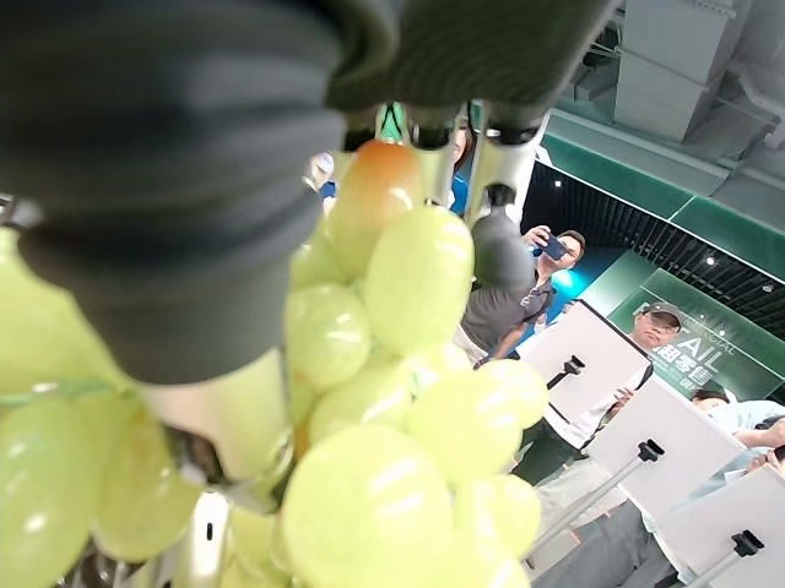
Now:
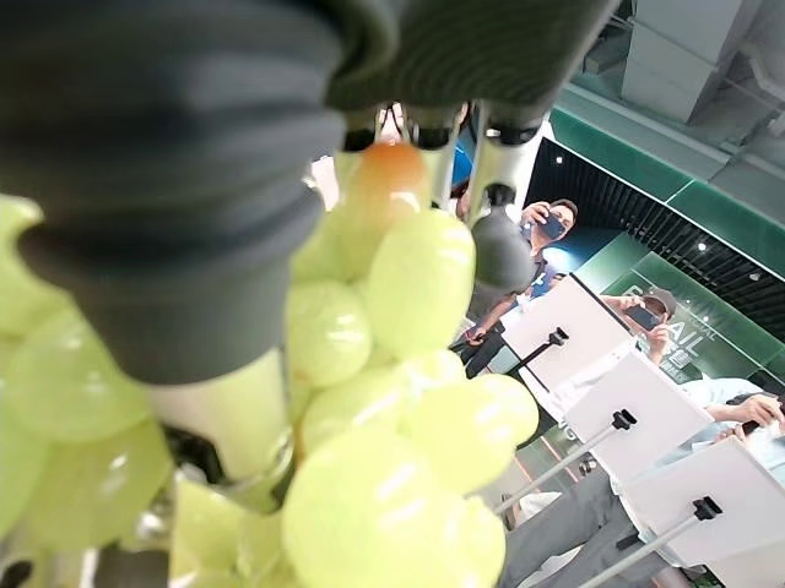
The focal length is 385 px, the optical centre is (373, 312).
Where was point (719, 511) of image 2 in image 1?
[761, 546]
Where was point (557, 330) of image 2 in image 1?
[572, 358]
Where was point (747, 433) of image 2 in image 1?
[780, 458]
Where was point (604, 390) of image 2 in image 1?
[626, 418]
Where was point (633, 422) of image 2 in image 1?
[660, 452]
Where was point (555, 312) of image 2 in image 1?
[568, 341]
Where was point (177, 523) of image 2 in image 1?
out of view
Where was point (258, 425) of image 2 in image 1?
on the gripper
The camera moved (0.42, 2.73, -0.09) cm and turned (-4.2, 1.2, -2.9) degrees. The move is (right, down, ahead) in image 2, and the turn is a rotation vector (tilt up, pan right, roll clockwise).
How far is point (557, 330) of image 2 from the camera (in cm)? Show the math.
Same point in image 1: (572, 358)
Lens distortion: small
Without the rotation = (572, 358) rotated by (4.2, -1.2, 2.9) degrees = (559, 339)
Shift in y = 339 - 330 = 9 px, too small to triangulate
Estimated depth ~ 119.7 cm
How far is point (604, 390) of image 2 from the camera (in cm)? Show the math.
Same point in image 1: (626, 418)
Lens distortion: small
Without the rotation = (626, 418) rotated by (4.2, -1.2, 2.9) degrees = (605, 399)
Shift in y = 399 - 390 = 9 px, too small to triangulate
Estimated depth ~ 99.3 cm
